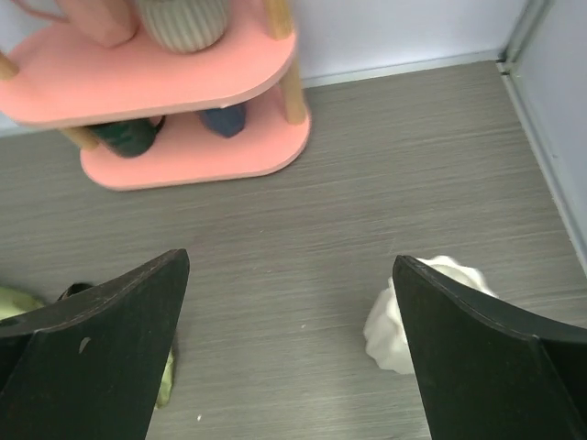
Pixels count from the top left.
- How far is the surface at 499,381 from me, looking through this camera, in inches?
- 2.9 in
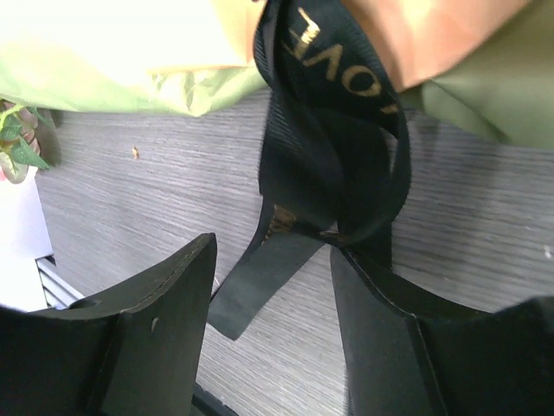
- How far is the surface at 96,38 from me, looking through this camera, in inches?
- 5.1 in
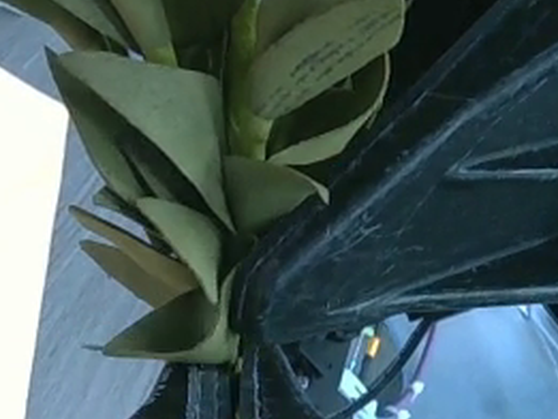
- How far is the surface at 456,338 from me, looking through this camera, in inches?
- 28.8 in
